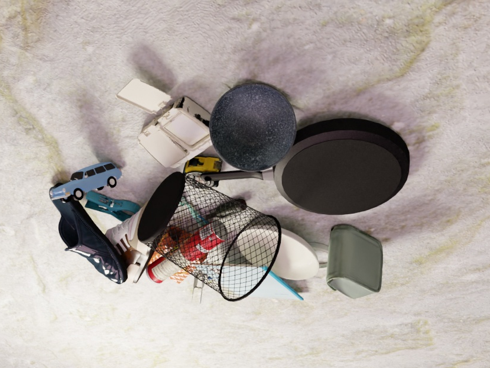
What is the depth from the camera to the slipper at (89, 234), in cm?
119.7
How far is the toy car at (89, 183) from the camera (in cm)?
106.1
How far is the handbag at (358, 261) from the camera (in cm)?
107.4
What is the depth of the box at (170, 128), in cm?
93.5
